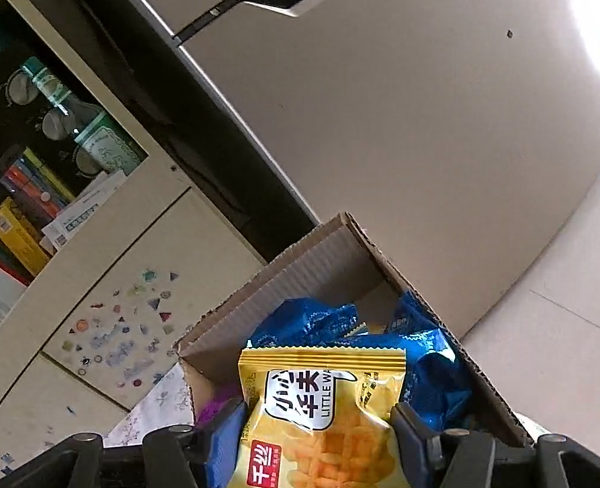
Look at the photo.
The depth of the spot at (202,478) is 91 mm.
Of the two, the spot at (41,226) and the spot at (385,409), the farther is the spot at (41,226).
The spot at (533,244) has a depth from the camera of 616 mm.
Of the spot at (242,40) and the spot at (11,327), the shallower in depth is the spot at (242,40).
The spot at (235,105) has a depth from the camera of 373 mm.
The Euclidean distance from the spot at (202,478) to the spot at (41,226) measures 483 mm.
